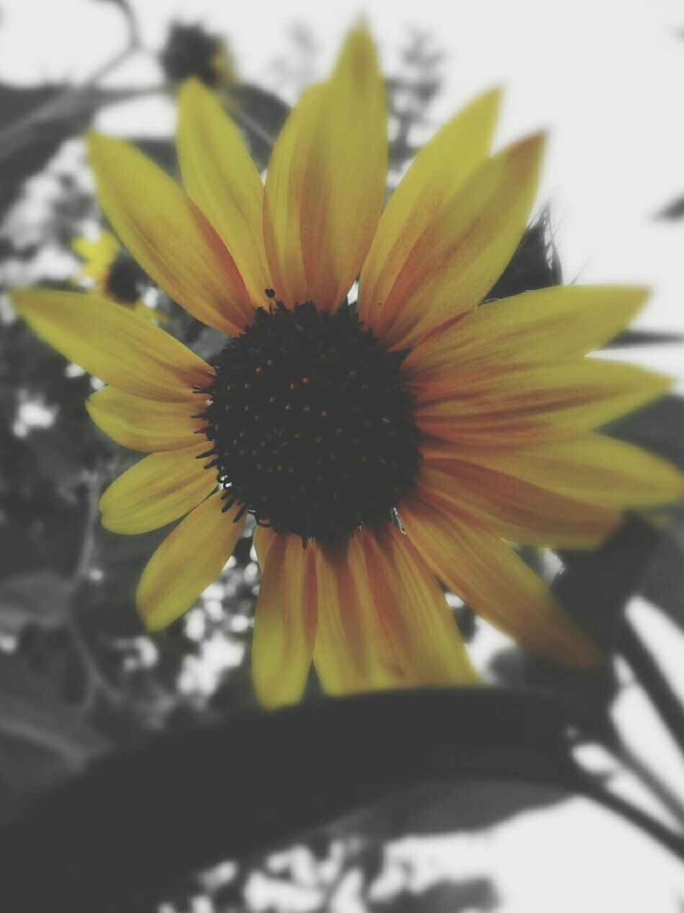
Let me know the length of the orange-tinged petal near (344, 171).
1.8 in
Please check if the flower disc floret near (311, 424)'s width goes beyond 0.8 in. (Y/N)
Y
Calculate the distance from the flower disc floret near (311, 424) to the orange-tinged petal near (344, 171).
2.1 in
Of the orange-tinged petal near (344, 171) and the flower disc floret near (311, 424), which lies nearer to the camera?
The orange-tinged petal
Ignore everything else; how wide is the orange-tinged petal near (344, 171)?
0.5 in
